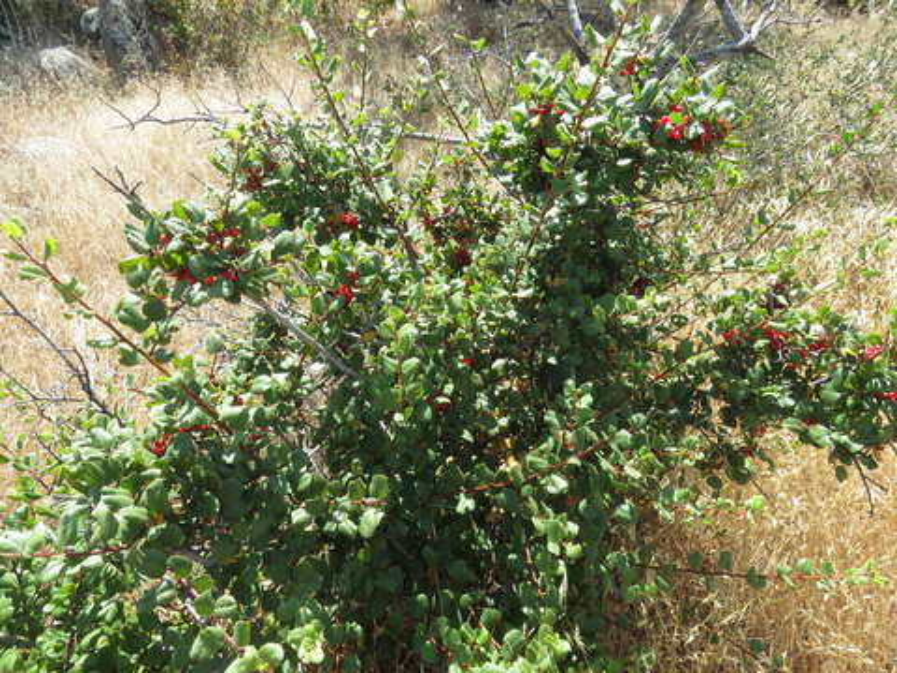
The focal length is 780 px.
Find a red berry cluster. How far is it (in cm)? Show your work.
Position in the image: (690, 129)
Edge pixels: (654, 122), (726, 135)
Apparent span = sqrt((726 - 654)^2 + (135 - 122)^2) = 73 px
Physical span: about 8.0 cm
Distance from the camera = focal length * physical span / apparent span = 780 * 8.0 / 73 = 85.5 cm
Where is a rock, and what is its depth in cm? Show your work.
Position in the image: (45, 148)
Edge pixels: (14, 148), (77, 150)
Apparent span = sqrt((77 - 14)^2 + (150 - 148)^2) = 63 px
Physical span: about 25.3 cm
Distance from the camera = focal length * physical span / apparent span = 780 * 25.3 / 63 = 313.2 cm
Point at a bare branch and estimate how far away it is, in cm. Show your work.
Position in the image: (305, 337)
Edge pixels: (253, 300), (357, 376)
Apparent span = sqrt((357 - 253)^2 + (376 - 300)^2) = 129 px
Physical span: about 12.2 cm
Distance from the camera = focal length * physical span / apparent span = 780 * 12.2 / 129 = 73.8 cm
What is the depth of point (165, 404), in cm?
75.8
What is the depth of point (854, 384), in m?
0.831
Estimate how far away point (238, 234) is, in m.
0.712
